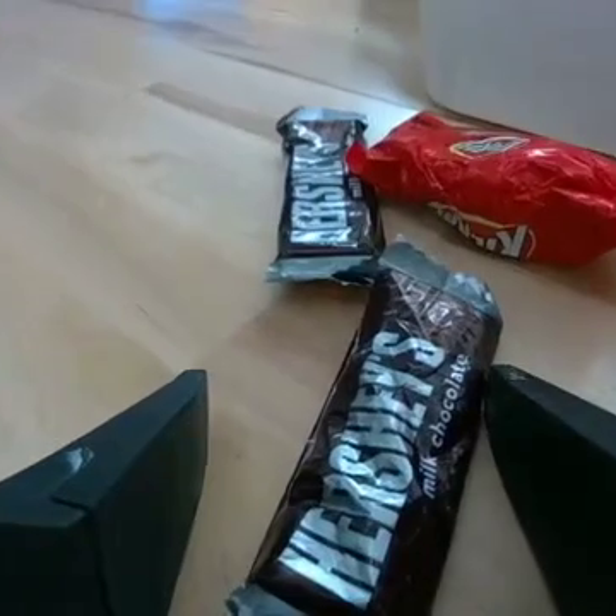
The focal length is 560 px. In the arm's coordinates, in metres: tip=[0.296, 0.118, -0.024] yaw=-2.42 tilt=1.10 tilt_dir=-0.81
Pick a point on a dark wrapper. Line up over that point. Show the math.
Dark wrapper: at (360, 533)
Where the gripper would land: (363, 398)
Error right in the picture ≈ -0.002 m
Error up in the picture ≈ -0.030 m
Picture right, in the arm's axes = (cos(yaw), sin(yaw)) = (cos(-2.42), sin(-2.42)) = (-0.751, -0.661)
Picture up, in the arm's axes = (-sin(yaw), cos(yaw)) = (0.661, -0.751)
Move = error right * picture right + error up * picture up = -0.002 * (-0.751, -0.661) + (-0.030) * (0.661, -0.751) = (-0.018, 0.024) m
Target = tip + move = (0.296, 0.118) + (-0.018, 0.024) = (0.278, 0.142) m
Length of the move = sqrt((-0.018)^2 + 0.024^2) = 0.030 m
Lined up to begin with (within 0.02 m)? 0.030 >= 0.02, so no
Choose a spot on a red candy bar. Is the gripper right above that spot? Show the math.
Red candy bar: at (546, 202)
Where the gripper would land: (363, 398)
Error right in the picture ≈ 0.043 m
Error up in the picture ≈ 0.038 m
Picture right, in the arm's axes = (cos(yaw), sin(yaw)) = (cos(-2.42), sin(-2.42)) = (-0.751, -0.661)
Picture up, in the arm's axes = (-sin(yaw), cos(yaw)) = (0.661, -0.751)
Move = error right * picture right + error up * picture up = 0.043 * (-0.751, -0.661) + 0.038 * (0.661, -0.751) = (-0.007, -0.057) m
Target = tip + move = (0.296, 0.118) + (-0.007, -0.057) = (0.289, 0.061) m
Length of the move = sqrt((-0.007)^2 + (-0.057)^2) = 0.057 m
Lined up (within 0.02 m)? 0.057 >= 0.02, so no
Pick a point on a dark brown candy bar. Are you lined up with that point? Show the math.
Dark brown candy bar: at (331, 221)
Where the gripper would land: (363, 398)
Error right in the picture ≈ -0.004 m
Error up in the picture ≈ 0.045 m
Picture right, in the arm's axes = (cos(yaw), sin(yaw)) = (cos(-2.42), sin(-2.42)) = (-0.751, -0.661)
Picture up, in the arm's axes = (-sin(yaw), cos(yaw)) = (0.661, -0.751)
Move = error right * picture right + error up * picture up = -0.004 * (-0.751, -0.661) + 0.045 * (0.661, -0.751) = (0.033, -0.031) m
Target = tip + move = (0.296, 0.118) + (0.033, -0.031) = (0.329, 0.087) m
Length of the move = sqrt(0.033^2 + (-0.031)^2) = 0.045 m
Lined up (within 0.02 m)? 0.045 >= 0.02, so no
